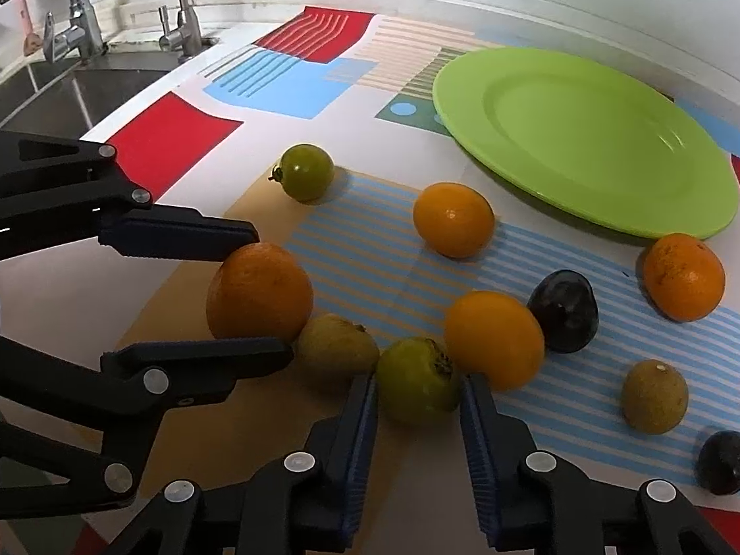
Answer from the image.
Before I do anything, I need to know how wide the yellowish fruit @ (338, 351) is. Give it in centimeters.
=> 2.6cm
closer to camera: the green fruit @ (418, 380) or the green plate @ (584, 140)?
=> the green fruit
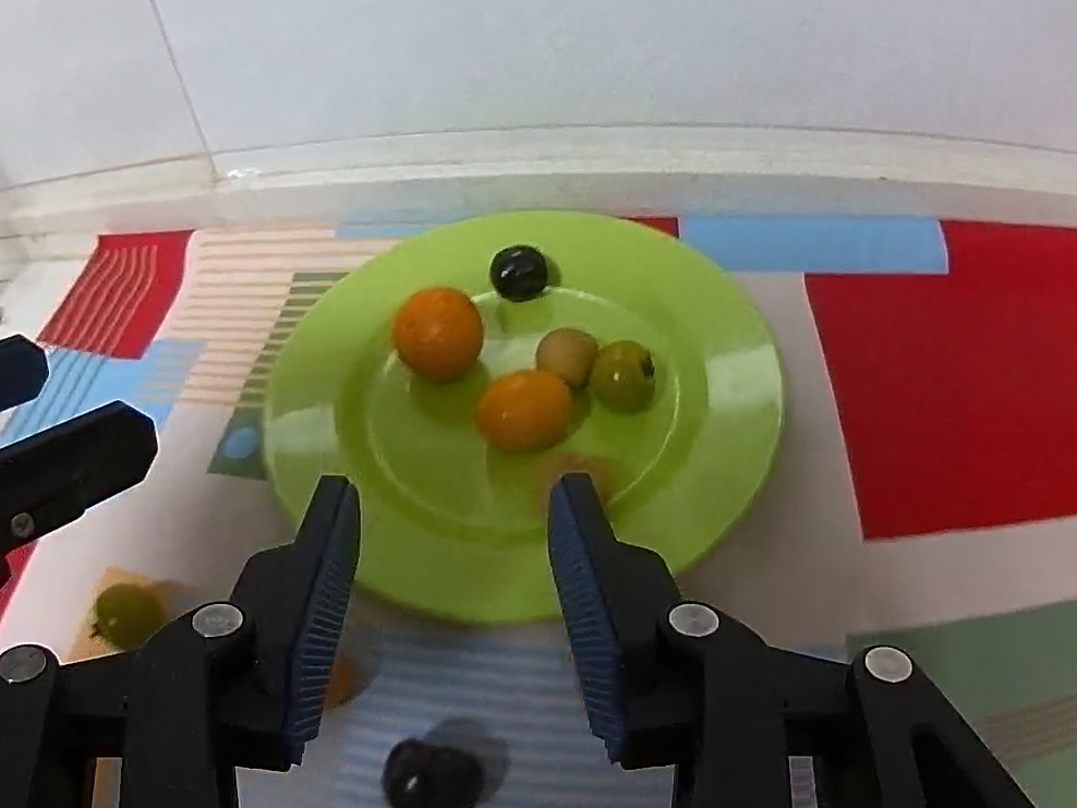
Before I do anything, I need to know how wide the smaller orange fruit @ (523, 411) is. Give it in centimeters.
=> 3.9cm
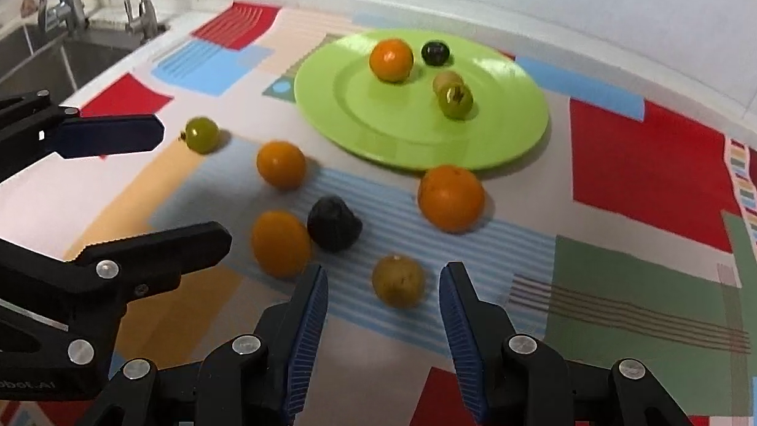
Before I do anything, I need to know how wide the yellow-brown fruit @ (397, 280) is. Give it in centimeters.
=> 2.8cm
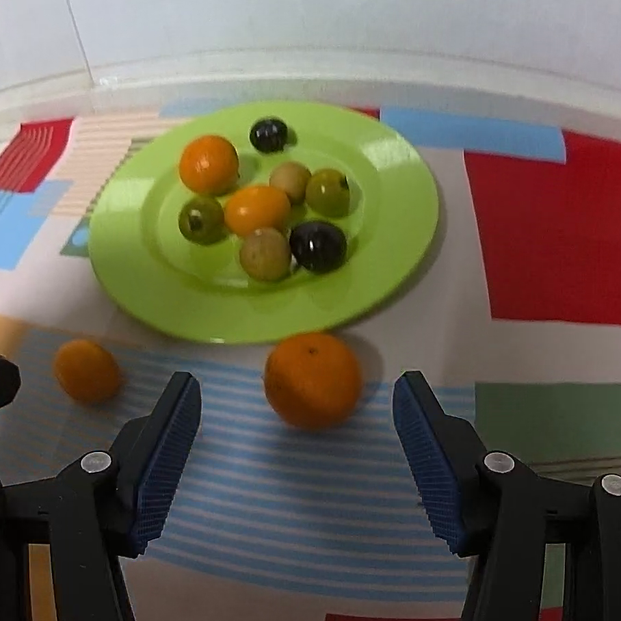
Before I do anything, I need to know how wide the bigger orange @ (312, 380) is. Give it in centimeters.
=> 4.0cm
